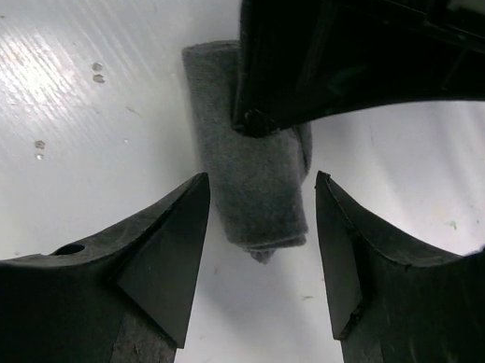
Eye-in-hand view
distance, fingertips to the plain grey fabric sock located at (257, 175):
11 millimeters.
